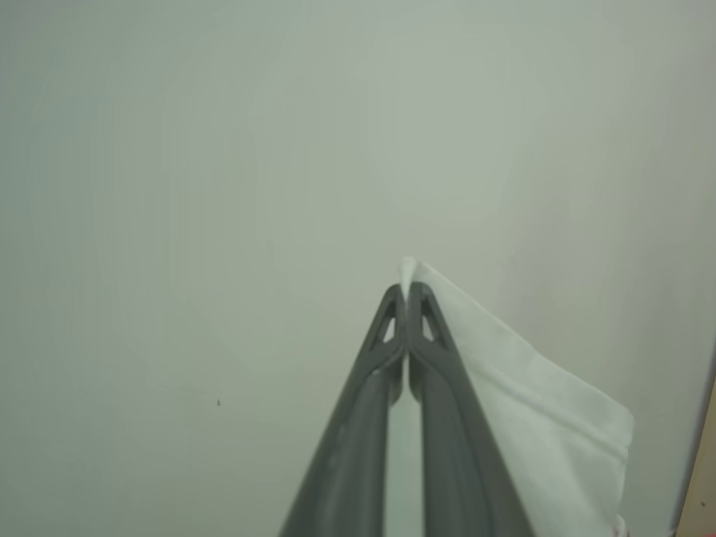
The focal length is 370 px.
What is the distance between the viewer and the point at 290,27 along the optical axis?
1.696ft

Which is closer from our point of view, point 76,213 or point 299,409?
point 76,213

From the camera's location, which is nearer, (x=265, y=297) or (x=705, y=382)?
(x=265, y=297)

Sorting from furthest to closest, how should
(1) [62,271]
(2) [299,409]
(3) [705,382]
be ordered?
(3) [705,382] > (2) [299,409] > (1) [62,271]

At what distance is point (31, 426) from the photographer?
1.330ft

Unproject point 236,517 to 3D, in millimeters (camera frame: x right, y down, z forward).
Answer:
(-164, 338, 484)

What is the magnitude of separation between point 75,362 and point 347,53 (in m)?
0.529

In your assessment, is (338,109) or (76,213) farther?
(338,109)

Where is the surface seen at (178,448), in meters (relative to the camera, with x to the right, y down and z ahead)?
(-0.223, 0.226, 0.461)

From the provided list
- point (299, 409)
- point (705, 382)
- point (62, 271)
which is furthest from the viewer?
point (705, 382)

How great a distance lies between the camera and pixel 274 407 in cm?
50.8

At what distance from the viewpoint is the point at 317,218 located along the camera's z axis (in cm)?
53.7

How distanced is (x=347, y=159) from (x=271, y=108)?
12.3 centimetres

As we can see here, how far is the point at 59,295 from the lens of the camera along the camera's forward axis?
0.421 metres

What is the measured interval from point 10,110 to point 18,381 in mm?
288

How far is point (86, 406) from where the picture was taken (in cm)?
42.6

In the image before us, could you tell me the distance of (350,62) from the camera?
53.7 cm

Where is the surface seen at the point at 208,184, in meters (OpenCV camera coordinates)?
(-0.187, -0.106, 0.483)

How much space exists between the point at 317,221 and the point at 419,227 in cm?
17.1

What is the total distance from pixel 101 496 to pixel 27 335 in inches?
7.95

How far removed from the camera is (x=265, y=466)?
1.642 ft

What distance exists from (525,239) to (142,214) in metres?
0.563

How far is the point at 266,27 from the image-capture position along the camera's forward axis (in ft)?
1.663
